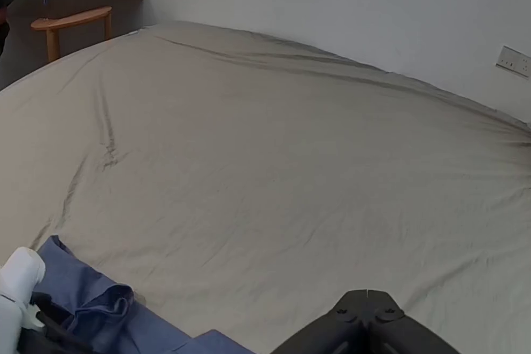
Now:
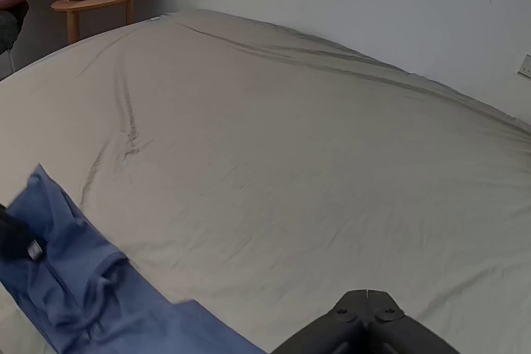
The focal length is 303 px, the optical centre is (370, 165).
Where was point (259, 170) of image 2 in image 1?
[234, 174]
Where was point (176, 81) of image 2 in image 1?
[153, 92]
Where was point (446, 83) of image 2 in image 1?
[424, 79]
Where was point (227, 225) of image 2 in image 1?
[203, 230]
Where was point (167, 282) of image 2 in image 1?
[145, 288]
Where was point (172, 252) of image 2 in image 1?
[150, 258]
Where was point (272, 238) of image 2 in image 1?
[248, 240]
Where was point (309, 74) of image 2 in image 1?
[286, 78]
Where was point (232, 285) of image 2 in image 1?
[209, 288]
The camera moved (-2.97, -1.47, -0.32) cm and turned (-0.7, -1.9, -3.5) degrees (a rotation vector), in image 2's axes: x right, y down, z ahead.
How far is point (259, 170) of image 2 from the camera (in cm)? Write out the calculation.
In image 1: (234, 174)
Lens distortion: too large to triangulate
Depth ≈ 56.0 cm
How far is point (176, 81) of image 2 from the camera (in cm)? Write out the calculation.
In image 1: (153, 92)
Lens distortion: too large to triangulate
Depth ≈ 72.2 cm
